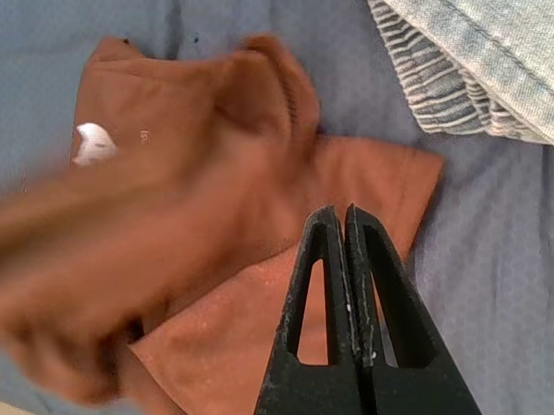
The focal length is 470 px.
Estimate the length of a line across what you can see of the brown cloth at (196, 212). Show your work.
Actual span ≈ 25.6 cm
Opposite edges: (60, 395), (302, 71)
Apparent span = √((302 - 60)² + (395 - 71)²) = 404 px
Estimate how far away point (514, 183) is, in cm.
25.3
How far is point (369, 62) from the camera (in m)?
0.273
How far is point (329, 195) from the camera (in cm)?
26.5
